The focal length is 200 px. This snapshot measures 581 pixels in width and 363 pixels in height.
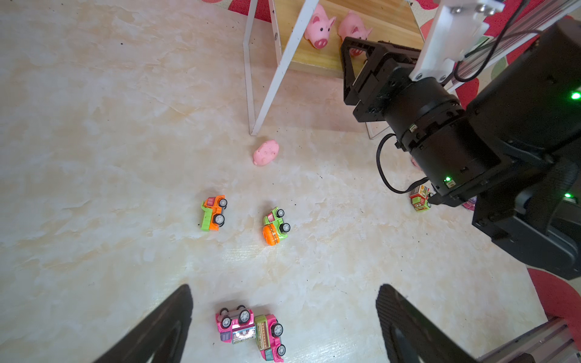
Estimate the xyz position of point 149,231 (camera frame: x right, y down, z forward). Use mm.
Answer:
(-182, 68, 271)

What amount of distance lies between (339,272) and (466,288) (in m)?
0.322

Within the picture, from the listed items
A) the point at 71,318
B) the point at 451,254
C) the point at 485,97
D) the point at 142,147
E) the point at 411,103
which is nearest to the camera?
the point at 485,97

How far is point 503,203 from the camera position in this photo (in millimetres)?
163

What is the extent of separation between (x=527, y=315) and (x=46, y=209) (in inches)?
36.71

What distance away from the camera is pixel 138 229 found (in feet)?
0.878

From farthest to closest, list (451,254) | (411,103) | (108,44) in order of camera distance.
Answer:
(451,254)
(108,44)
(411,103)

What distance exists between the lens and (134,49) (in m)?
0.341

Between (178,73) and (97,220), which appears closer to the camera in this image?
(97,220)

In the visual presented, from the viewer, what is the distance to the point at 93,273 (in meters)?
0.239

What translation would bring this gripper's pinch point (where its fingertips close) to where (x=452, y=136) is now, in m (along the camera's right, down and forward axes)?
(0.143, -0.084, 0.080)

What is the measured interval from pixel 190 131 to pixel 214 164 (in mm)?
65

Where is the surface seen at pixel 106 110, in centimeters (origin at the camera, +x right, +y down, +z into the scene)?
(-26.4, -9.1, 29.7)

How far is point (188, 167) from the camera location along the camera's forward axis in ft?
1.030

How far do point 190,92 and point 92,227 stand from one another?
0.233m

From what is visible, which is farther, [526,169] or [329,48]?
[329,48]

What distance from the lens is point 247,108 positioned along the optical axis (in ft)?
1.261

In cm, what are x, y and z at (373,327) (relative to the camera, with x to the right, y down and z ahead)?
(14.6, 23.5, 34.0)

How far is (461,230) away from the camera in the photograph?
49.4cm

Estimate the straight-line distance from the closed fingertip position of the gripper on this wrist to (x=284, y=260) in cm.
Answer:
24.0

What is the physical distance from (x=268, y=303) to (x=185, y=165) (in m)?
0.229

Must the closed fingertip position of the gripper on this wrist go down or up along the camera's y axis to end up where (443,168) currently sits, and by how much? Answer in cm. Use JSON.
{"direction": "up", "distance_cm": 5.8}

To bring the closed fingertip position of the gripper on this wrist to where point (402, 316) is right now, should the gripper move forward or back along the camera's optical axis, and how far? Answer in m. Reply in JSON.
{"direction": "back", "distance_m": 0.018}

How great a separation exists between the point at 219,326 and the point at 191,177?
19.1 cm

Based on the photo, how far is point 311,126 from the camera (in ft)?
1.400

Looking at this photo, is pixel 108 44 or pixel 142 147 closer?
pixel 142 147

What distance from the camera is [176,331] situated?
8.1 centimetres
